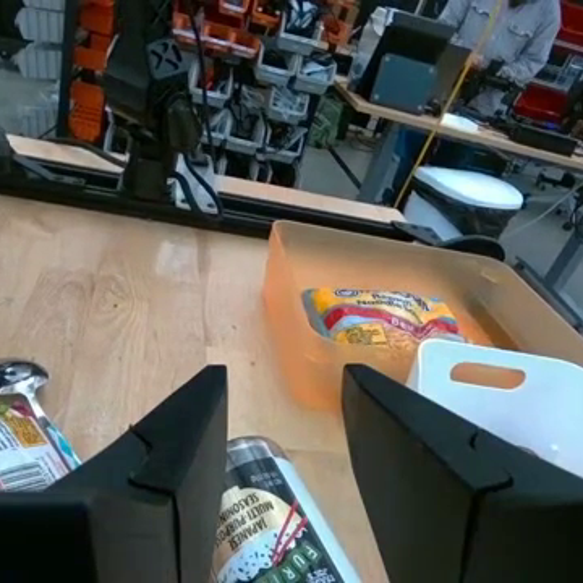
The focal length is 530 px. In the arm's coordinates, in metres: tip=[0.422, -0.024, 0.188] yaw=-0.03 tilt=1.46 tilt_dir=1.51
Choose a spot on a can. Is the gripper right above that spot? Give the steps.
Can: pixel (279, 548)
Where the gripper would land: below the picture
Error right in the picture ≈ 0.035 m
Error up in the picture ≈ 0.057 m
Picture right, in the arm's axes = (cos(yaw), sin(yaw)) = (cos(-0.03), sin(-0.03)) = (1.000, -0.030)
Picture up, in the arm's axes = (-sin(yaw), cos(yaw)) = (0.030, 1.000)
Move = error right × picture right + error up × picture up = 0.035 × (1.000, -0.030) + 0.057 × (0.030, 1.000) = (0.037, 0.056) m
Goal = tip + move = (0.422, -0.024) + (0.037, 0.056) = (0.459, 0.032) m
Length of the move = √(0.037² + 0.056²) = 0.067 m
Lined up (within 0.02 m)? 0.067 ≥ 0.02, so no
